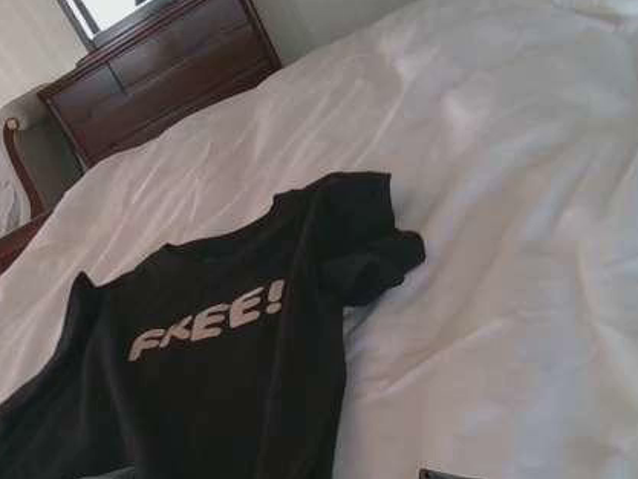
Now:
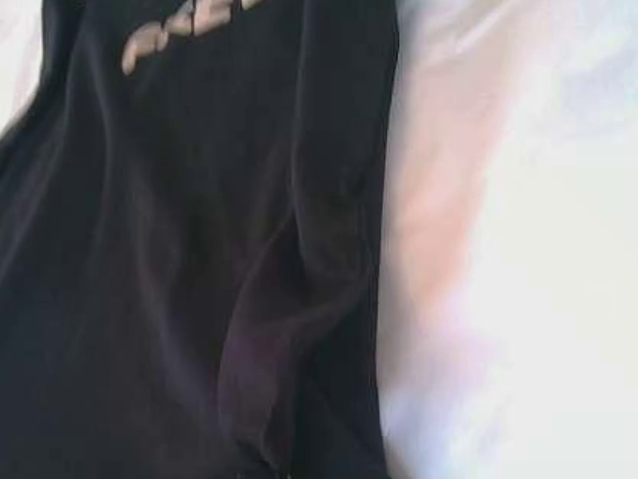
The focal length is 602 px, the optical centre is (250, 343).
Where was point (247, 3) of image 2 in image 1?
[233, 325]
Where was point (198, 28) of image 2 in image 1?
[194, 335]
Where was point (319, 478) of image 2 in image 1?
out of view
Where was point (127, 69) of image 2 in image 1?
[134, 357]
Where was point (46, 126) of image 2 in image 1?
[57, 394]
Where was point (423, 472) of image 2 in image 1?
out of view
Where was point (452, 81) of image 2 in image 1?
[384, 416]
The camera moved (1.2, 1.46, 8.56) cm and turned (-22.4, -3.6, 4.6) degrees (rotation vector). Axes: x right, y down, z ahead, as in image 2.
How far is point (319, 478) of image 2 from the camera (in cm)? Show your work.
Match in image 1: out of view, so can't triangulate
Depth ≈ 21.9 cm
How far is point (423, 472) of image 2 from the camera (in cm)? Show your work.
Match in image 1: out of view, so can't triangulate
Depth ≈ 20.9 cm
